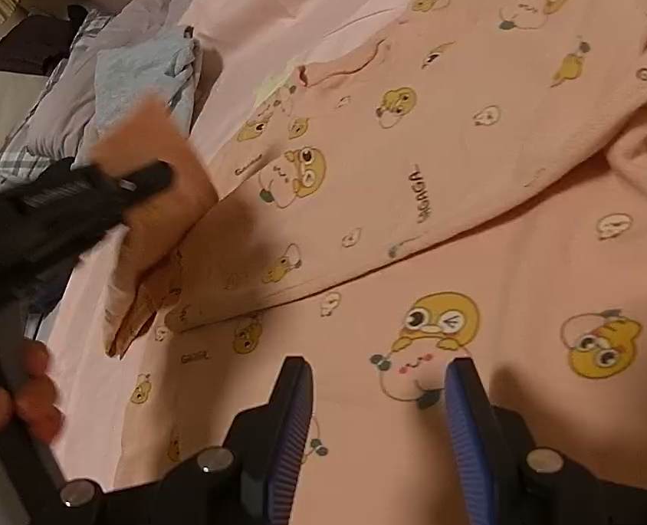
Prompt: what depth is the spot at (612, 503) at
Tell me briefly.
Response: 6.3 cm.

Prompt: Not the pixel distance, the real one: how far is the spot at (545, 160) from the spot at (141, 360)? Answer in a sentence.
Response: I get 27.6 cm.

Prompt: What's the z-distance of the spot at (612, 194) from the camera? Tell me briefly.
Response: Roughly 12.3 cm.

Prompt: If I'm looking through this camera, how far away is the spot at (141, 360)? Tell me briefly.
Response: 30.0 cm.

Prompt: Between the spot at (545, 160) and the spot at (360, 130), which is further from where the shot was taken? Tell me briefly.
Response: The spot at (360, 130), I'd say.

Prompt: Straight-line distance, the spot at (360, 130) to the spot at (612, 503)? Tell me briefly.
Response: Best guess: 21.8 cm.

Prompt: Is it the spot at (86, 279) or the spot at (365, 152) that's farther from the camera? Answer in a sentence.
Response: It would be the spot at (86, 279).

